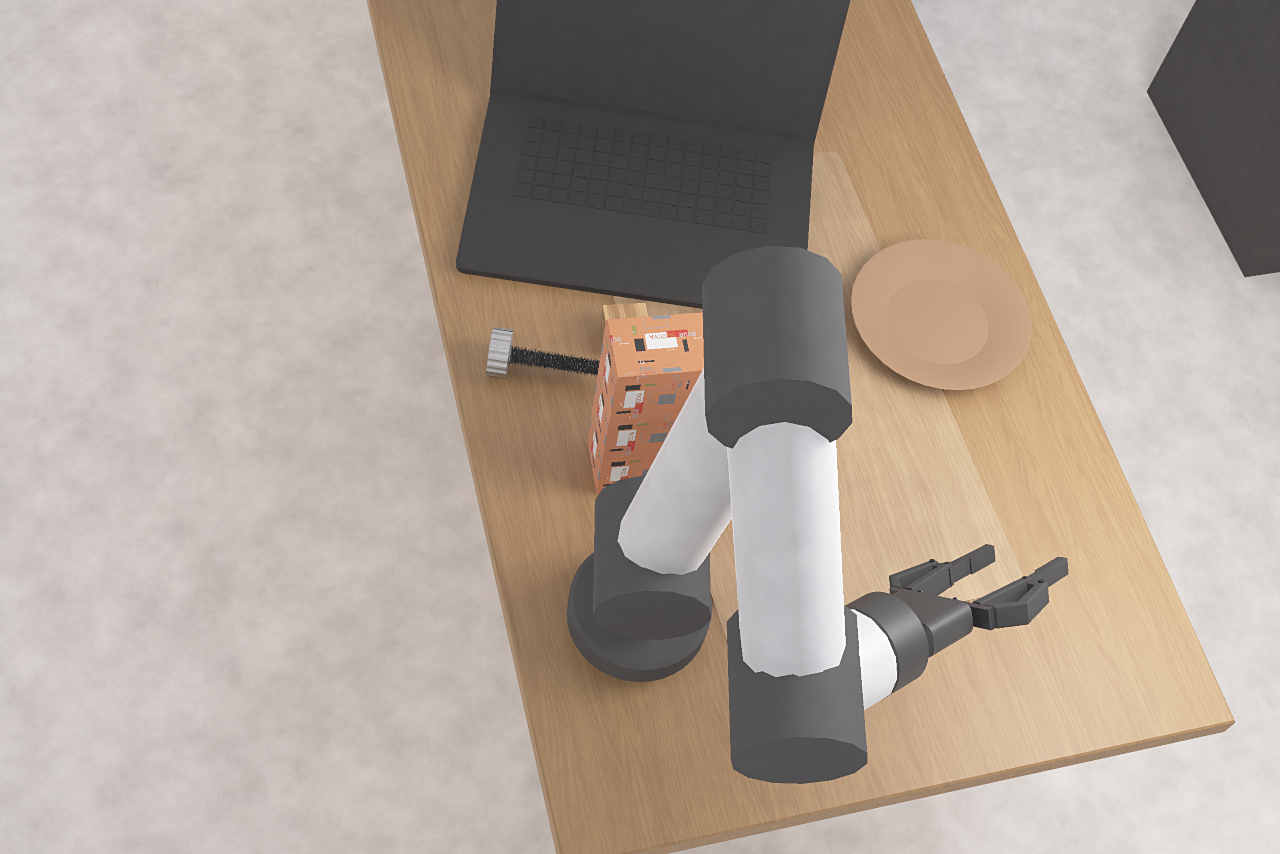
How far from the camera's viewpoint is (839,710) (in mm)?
1106

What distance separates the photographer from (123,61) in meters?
2.510

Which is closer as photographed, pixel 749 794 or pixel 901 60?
pixel 749 794

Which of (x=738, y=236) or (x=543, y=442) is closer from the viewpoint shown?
(x=543, y=442)

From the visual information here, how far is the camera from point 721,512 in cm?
119.6

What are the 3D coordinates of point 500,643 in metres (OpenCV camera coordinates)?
(-0.180, 0.280, 2.075)

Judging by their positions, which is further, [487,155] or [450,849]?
[450,849]

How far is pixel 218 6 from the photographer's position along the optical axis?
259.1 centimetres

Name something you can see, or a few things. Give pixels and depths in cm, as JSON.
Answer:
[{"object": "bolt", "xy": [510, 354], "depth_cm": 153.3}]

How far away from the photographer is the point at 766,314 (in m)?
1.035

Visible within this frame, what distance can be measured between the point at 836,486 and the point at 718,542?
40.2 cm

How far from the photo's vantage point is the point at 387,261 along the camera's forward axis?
7.767 feet

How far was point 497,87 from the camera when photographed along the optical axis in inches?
67.66

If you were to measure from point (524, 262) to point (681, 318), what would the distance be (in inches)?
11.84

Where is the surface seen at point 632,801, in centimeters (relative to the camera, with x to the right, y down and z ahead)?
(-0.6, 31.5, 135.3)

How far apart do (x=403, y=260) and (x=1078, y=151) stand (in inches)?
43.97

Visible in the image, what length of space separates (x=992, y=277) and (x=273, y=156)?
1235 millimetres

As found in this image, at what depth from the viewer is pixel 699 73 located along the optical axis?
1.686 m
